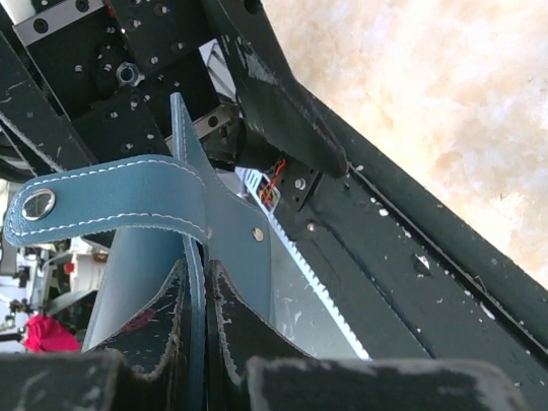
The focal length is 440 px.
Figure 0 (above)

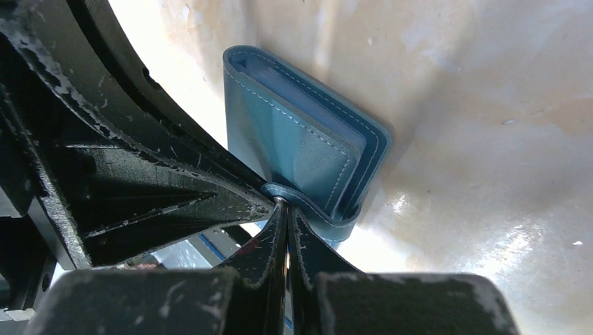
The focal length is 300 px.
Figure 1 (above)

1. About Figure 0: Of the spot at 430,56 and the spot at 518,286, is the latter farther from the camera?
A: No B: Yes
A
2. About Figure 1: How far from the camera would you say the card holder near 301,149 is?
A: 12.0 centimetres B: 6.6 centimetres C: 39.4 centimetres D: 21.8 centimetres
A
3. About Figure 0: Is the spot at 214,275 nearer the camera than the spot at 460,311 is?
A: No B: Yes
B
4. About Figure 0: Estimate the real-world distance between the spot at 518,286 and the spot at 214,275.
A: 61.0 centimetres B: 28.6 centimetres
B
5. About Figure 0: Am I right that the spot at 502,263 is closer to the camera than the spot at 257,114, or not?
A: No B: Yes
A
